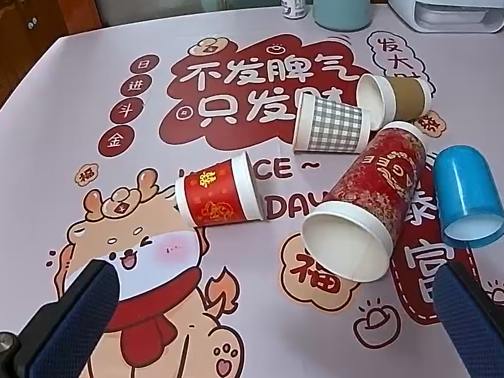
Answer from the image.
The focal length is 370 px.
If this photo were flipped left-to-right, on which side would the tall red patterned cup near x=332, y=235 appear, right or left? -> left
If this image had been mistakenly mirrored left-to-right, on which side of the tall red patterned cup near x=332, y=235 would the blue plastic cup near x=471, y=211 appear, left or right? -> left
